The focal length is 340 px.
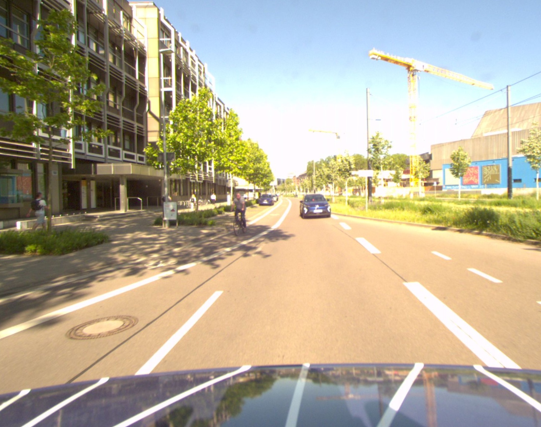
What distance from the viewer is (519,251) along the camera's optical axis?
8.06 m

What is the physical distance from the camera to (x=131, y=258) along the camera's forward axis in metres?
10.3

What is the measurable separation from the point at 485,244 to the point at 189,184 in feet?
124

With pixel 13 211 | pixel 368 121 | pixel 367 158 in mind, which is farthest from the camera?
pixel 368 121

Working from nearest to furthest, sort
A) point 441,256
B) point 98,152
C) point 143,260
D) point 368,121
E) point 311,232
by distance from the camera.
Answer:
point 441,256, point 143,260, point 311,232, point 368,121, point 98,152

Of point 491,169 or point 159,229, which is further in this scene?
point 491,169

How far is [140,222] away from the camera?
21.0 meters

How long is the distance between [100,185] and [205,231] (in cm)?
2019

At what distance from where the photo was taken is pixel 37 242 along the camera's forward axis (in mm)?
10544

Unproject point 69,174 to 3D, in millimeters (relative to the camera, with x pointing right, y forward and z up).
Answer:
(-13004, 23689, 2633)

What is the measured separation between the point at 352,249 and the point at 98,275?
6.68m

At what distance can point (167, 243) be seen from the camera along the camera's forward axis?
12.8 meters

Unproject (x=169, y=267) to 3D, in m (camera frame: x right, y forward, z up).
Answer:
(-2.50, 8.99, -1.35)

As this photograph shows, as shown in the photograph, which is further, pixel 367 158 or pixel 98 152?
pixel 98 152

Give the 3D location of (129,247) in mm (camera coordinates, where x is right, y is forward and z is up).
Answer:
(-4611, 11967, -1125)

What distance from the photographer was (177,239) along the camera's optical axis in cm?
1368

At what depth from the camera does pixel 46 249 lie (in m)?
10.4

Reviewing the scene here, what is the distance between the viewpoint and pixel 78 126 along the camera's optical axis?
11.8 metres

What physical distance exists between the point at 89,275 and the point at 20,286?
51.2 inches

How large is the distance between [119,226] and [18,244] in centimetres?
782

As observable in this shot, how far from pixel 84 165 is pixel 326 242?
1894 cm

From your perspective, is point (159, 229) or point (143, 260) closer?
point (143, 260)

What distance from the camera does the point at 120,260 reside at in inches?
398
